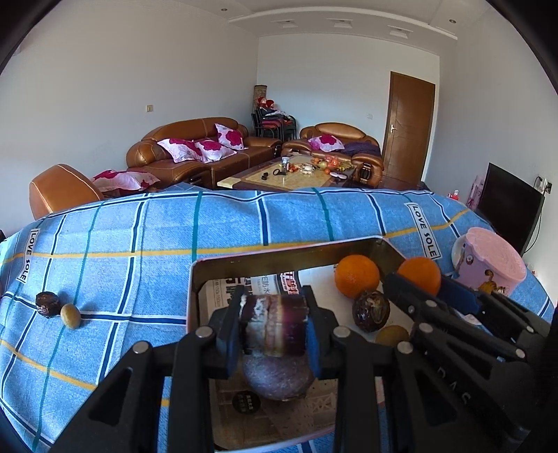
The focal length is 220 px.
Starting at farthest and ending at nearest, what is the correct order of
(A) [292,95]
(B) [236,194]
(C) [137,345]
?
(A) [292,95] → (B) [236,194] → (C) [137,345]

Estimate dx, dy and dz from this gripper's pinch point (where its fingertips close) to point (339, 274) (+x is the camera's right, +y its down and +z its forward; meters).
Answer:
(0.064, -0.001, 0.065)

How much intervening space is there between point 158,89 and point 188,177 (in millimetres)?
1445

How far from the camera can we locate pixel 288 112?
362.7cm

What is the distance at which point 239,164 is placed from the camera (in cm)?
229.9

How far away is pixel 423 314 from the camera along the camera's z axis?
0.266 feet

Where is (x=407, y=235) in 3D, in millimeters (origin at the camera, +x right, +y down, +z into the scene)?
(185, -4, 252)

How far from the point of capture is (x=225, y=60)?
256.3 cm

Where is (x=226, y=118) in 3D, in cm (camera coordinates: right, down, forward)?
(-71.6, -183.6, 286.0)

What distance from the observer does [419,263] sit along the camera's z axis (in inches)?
4.93

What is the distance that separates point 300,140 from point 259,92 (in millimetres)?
1586

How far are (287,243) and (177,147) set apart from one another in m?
2.087

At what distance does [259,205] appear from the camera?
25.6cm

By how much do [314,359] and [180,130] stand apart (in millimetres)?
2749

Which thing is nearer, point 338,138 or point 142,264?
point 142,264

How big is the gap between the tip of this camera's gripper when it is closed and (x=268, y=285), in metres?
0.076

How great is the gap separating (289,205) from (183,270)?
0.143 metres

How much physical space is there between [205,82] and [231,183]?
7.668 ft

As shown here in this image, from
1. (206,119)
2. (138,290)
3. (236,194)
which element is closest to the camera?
(138,290)

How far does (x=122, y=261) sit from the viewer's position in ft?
0.667

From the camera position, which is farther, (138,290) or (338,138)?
(338,138)

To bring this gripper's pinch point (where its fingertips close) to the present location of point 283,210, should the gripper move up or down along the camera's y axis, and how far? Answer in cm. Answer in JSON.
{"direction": "up", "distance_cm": 6.8}

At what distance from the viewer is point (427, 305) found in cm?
8.2

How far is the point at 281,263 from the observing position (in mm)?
205

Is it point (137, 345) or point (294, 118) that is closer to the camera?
point (137, 345)

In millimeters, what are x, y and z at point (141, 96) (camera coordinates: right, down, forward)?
(-1507, -1640, 1696)

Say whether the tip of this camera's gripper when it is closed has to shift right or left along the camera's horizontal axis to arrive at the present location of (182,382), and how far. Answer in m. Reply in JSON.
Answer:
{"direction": "left", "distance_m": 0.028}
